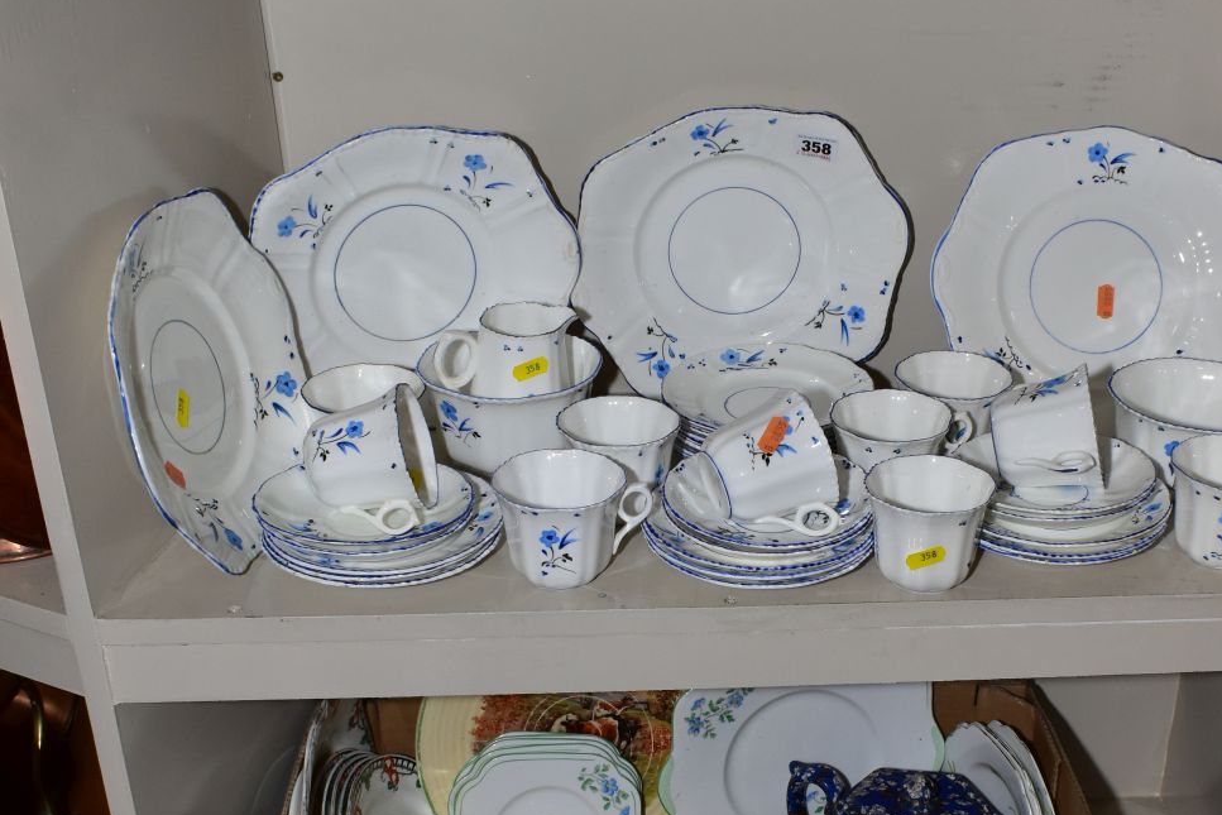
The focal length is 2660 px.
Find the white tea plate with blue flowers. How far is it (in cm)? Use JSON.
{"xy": [204, 370], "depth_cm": 185.6}
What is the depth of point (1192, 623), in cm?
183.0
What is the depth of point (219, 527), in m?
1.837
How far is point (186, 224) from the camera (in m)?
1.837
